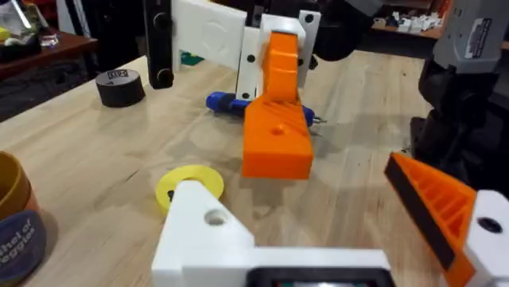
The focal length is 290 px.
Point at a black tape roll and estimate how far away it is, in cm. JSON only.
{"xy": [119, 82], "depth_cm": 59.5}
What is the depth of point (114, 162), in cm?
45.0
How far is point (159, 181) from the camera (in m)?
0.419
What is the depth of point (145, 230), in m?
0.348
